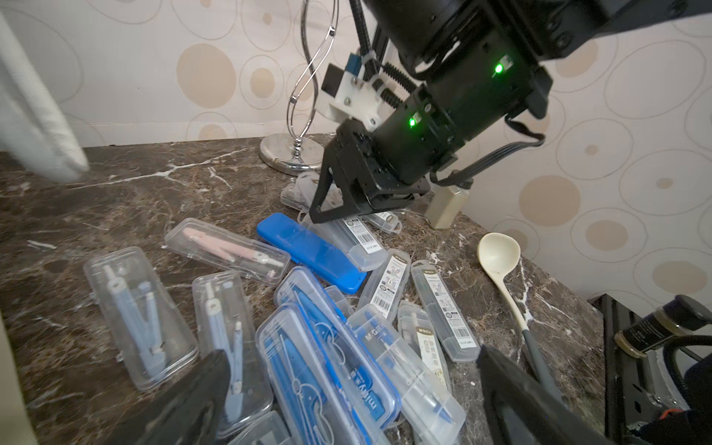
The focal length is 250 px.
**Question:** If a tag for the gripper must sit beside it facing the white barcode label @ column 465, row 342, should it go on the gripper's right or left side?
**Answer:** right

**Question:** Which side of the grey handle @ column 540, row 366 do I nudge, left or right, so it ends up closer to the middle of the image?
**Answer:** right

